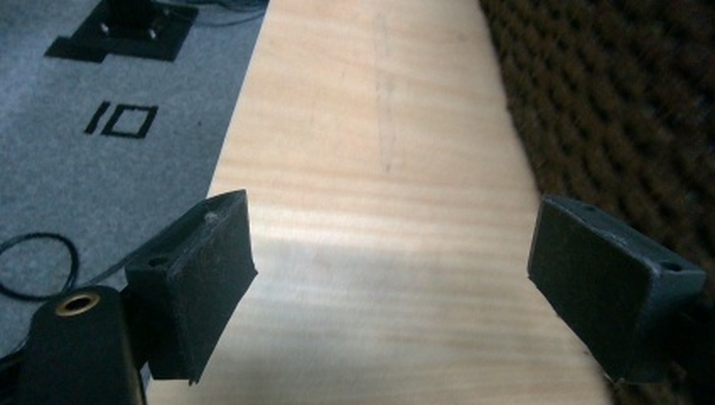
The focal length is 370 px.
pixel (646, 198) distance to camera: 13.0 centimetres
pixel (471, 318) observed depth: 14.6 centimetres
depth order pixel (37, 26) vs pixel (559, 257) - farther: pixel (37, 26)
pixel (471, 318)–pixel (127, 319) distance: 12.3 centimetres
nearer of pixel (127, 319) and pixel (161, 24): pixel (127, 319)
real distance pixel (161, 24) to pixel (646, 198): 144.0 centimetres
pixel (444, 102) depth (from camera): 22.3 centimetres
